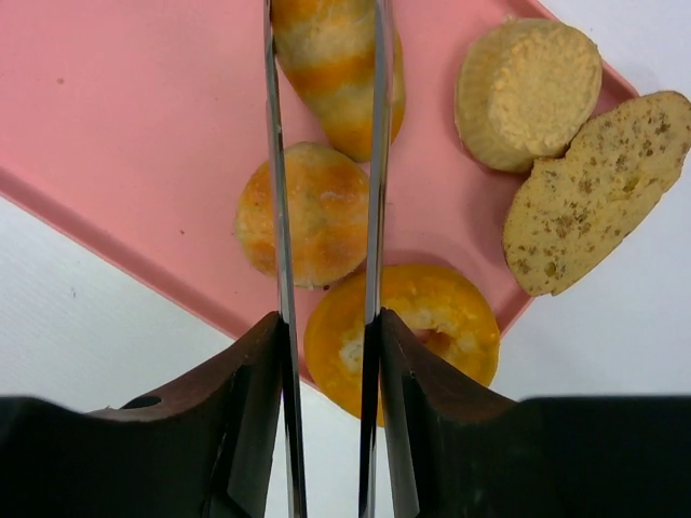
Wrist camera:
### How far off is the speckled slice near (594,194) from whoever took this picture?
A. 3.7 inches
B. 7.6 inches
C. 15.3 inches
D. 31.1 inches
B

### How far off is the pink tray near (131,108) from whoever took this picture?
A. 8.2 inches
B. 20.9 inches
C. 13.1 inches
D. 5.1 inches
A

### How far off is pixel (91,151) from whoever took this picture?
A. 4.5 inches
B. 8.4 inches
B

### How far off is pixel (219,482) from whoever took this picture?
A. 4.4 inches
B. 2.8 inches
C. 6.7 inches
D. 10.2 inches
B

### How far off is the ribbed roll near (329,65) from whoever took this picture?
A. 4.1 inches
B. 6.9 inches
B

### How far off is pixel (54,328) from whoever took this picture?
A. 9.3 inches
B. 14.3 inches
A

